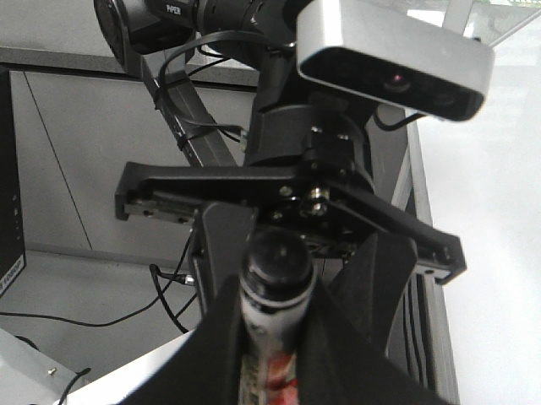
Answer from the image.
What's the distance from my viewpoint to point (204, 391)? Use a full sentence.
From the viewpoint of this photo, point (204, 391) is 0.064 meters away.
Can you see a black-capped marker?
yes
